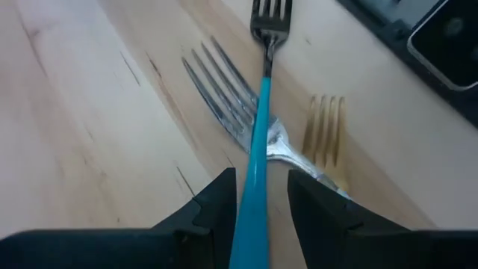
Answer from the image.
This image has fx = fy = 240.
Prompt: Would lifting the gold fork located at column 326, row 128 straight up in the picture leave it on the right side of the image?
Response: yes

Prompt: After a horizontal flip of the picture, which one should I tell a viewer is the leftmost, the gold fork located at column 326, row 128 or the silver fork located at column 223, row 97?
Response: the gold fork

